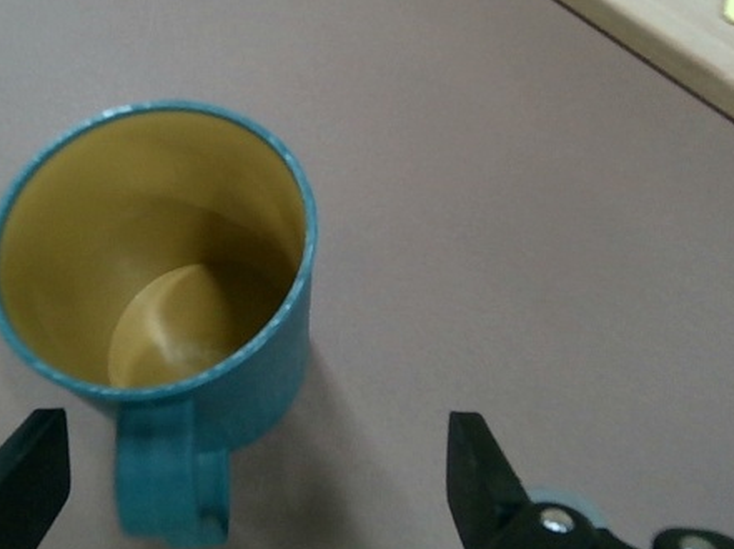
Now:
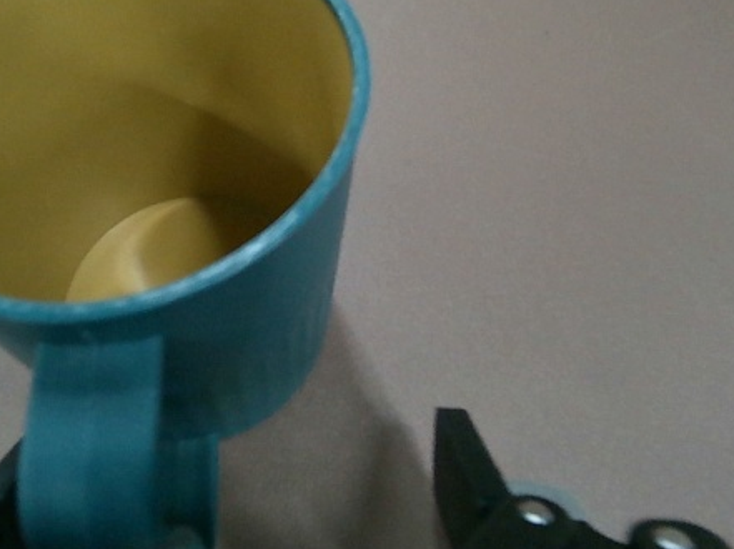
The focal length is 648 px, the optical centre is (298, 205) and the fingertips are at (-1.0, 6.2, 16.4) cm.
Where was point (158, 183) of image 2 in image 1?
[175, 256]
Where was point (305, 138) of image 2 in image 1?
[279, 230]
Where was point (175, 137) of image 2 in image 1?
[187, 226]
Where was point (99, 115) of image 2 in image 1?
[133, 221]
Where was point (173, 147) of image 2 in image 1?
[185, 233]
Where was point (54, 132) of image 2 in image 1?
[103, 238]
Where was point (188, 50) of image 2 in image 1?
[196, 176]
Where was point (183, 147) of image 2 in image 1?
[193, 232]
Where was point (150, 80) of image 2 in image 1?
[170, 194]
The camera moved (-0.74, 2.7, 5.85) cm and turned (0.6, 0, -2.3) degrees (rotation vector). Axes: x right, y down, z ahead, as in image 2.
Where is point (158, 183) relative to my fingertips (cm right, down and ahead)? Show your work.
Same point in image 1: (175, 256)
Lens distortion: small
With the camera's turn undone = (175, 256) rotated by (-0.6, 0, 2.3) degrees = (173, 258)
Disparity in y = 258 − 183 = 75 px
Pixels from centre = 258 − 205 = 53 px
Depth = (focal length × move down − pixels from centre × move ahead) ÷ disparity = (648 × 2.7 − 53 × 5.85) ÷ 75 = (1749.6 − 310.05) ÷ 75 = 1439.55 ÷ 75 = 19.2 cm
Right of the camera = (x − centre x) × depth ÷ focal length = (158 − 298) × 19.2 ÷ 648 = -4.1 cm
Down from the camera = (y − centre y) × depth ÷ focal length = (183 − 205) × 19.2 ÷ 648 = -0.7 cm
From the fingertips = (right, down, depth) − fingertips = (-4.1, -0.7, 19.2) − (-1.0, 6.2, 16.4) = (-3.1, -6.9, 2.8) cm
Between the fingers? no
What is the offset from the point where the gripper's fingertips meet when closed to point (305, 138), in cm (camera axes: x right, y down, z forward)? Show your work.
Same point in image 1: (279, 230)
Lens distortion: small
With the camera's turn undone = (279, 230) rotated by (-0.6, 0, 2.3) degrees = (278, 236)
Disparity in y = 236 − 138 = 98 px
Pixels from centre = 236 − 205 = 31 px
Depth = (focal length × move down − pixels from centre × move ahead) ÷ disparity = (648 × 2.7 − 31 × 5.85) ÷ 98 = (1749.6 − 181.35) ÷ 98 = 1568.25 ÷ 98 = 16.0 cm
Right of the camera = (x − centre x) × depth ÷ focal length = (305 − 298) × 16.0 ÷ 648 = 0.2 cm
Down from the camera = (y − centre y) × depth ÷ focal length = (138 − 205) × 16.0 ÷ 648 = -1.7 cm
From the fingertips = (right, down, depth) − fingertips = (0.2, -1.7, 16.0) − (-1.0, 6.2, 16.4) = (1.2, -7.9, -0.4) cm
Between the fingers? no
